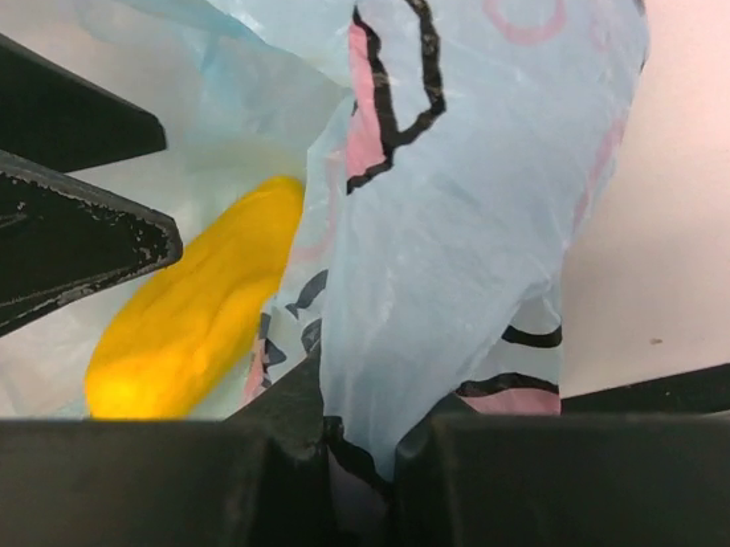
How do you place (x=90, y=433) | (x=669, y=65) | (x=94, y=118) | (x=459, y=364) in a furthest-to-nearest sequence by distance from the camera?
(x=669, y=65)
(x=94, y=118)
(x=459, y=364)
(x=90, y=433)

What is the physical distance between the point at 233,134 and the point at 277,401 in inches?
8.53

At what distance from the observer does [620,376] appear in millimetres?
285

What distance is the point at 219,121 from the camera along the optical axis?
0.280m

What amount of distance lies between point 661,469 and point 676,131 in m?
0.286

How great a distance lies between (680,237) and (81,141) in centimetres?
26.8

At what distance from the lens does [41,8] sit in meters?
0.285

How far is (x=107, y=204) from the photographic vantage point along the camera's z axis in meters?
0.139

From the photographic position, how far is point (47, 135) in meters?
0.203

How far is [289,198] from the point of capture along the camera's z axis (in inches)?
9.32

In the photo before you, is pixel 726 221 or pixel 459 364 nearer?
pixel 459 364

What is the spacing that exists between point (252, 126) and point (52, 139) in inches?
3.76

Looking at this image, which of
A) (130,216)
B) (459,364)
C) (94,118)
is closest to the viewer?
(459,364)

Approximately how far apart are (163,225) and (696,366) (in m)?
0.261

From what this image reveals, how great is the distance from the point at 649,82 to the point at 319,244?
0.203 metres

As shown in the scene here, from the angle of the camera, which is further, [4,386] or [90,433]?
[4,386]

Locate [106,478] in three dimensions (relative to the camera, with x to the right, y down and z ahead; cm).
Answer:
(-1.4, 1.1, 3.2)

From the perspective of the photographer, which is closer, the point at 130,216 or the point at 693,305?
the point at 130,216

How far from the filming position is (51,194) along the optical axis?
13.1cm

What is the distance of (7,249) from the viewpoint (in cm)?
13.1

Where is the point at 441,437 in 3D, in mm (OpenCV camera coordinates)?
(5, 11, 40)

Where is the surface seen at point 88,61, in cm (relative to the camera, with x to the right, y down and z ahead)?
(-13.9, -10.7, 28.6)

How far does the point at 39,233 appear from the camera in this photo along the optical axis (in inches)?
5.24
